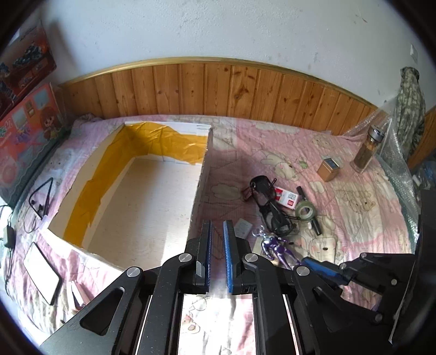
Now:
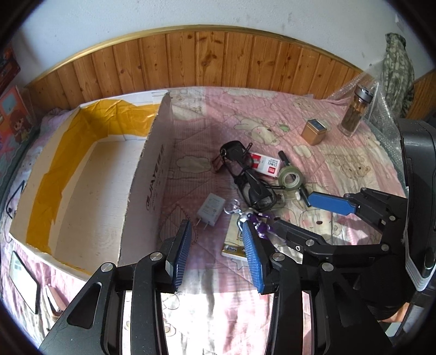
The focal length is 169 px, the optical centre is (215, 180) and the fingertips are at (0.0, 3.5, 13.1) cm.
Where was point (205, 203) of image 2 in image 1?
[236, 226]
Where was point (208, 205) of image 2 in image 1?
[238, 228]
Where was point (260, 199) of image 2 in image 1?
[279, 226]
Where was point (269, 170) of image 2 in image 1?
[288, 202]
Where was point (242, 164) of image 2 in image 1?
[267, 196]
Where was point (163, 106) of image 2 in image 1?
[209, 141]
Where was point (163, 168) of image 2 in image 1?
[203, 194]
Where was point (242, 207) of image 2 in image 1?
[265, 232]
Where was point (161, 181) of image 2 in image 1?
[201, 205]
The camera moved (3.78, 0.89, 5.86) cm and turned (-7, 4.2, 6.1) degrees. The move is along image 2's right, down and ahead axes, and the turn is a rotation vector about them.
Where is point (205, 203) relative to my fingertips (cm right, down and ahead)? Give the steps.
In image 1: (236, 226)
Lens distortion: small
Without the rotation = (236, 226) rotated by (7, -4.2, -6.1) degrees = (227, 202)
Parallax in x = 227 - 205 = 22 px
Pixels from centre = 227 - 215 = 12 px
Depth = (focal length · move right - pixels from centre · move ahead) / parallax = (169 · 3.78 - 12 · 5.86) / 22 = (638.82 - 70.32) / 22 = 568.5 / 22 = 25.8 cm
Right of the camera = (x - centre x) · depth / focal length = (205 - 215) · 25.8 / 169 = -1.5 cm
Down from the camera = (y - centre y) · depth / focal length = (203 - 180) · 25.8 / 169 = 3.5 cm
From the fingertips = (right, down, depth) - fingertips = (-1.5, 3.5, 25.8) - (0.0, 3.5, 13.1) = (-1.5, 0.0, 12.7) cm
Would closing now pinch that exact spot? no
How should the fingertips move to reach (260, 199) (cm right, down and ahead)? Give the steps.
In image 1: (279, 226)
Lens distortion: small
Without the rotation = (279, 226) rotated by (7, -4.2, -6.1) degrees = (267, 198)
Parallax in x = 267 - 260 = 7 px, too small to triangulate
Estimated depth ≈ 25.0 cm
Right of the camera = (x - centre x) · depth / focal length = (260 - 215) · 25.0 / 169 = 6.7 cm
Down from the camera = (y - centre y) · depth / focal length = (199 - 180) · 25.0 / 169 = 2.8 cm
From the fingertips = (right, down, depth) - fingertips = (6.7, 2.8, 25.0) - (0.0, 3.5, 13.1) = (6.7, -0.7, 11.9) cm
Would closing now pinch that exact spot? no
